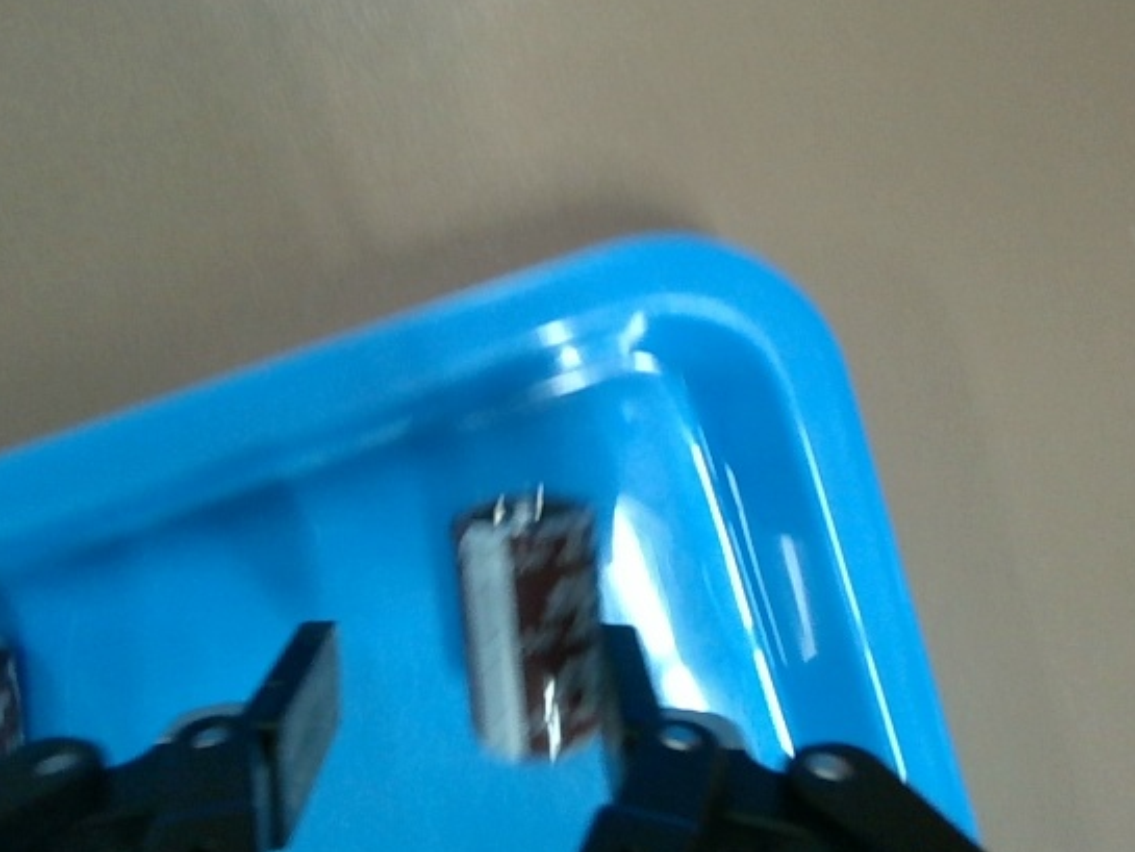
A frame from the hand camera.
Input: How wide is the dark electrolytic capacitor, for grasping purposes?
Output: 25 millimeters
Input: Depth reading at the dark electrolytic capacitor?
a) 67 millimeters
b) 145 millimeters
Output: b)
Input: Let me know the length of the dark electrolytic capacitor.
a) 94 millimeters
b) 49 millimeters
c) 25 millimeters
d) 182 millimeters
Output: b)
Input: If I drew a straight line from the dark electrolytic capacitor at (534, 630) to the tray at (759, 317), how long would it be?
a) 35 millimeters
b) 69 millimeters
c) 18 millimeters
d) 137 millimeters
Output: b)
